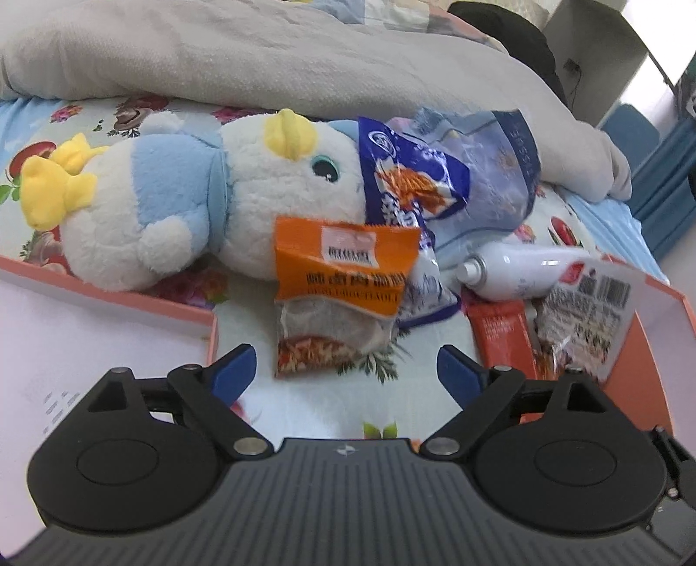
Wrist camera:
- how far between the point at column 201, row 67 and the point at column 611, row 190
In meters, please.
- approx. 1.030 m
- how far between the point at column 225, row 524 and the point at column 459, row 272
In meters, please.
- approx. 0.273 m
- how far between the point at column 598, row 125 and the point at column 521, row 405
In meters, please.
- approx. 2.090 m
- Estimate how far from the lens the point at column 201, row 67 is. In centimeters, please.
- approx. 29.9 cm
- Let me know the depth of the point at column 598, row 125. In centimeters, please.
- approx. 132.3 cm
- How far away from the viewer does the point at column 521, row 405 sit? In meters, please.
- approx. 0.085 m
